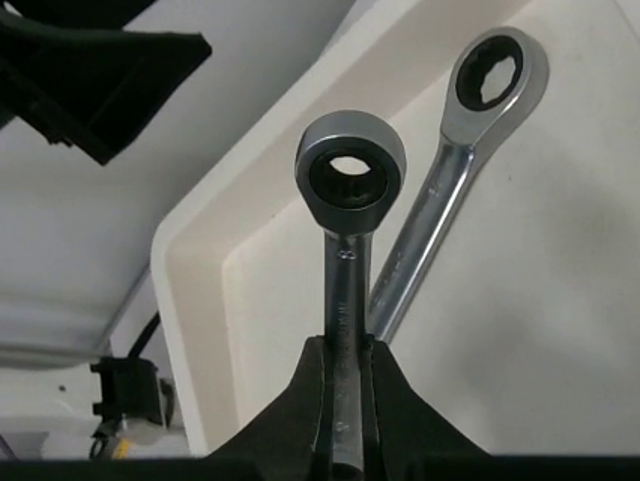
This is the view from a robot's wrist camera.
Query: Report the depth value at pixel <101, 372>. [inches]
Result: It's about 25.1 inches away.
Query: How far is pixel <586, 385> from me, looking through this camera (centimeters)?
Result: Its depth is about 17.0 centimeters.
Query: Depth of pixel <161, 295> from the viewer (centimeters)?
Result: Depth: 32.9 centimeters.
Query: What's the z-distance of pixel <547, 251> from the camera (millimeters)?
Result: Depth: 189 millimeters.
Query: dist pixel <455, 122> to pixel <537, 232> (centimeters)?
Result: Roughly 5.4 centimeters in a straight line.
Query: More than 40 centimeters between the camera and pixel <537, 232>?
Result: No
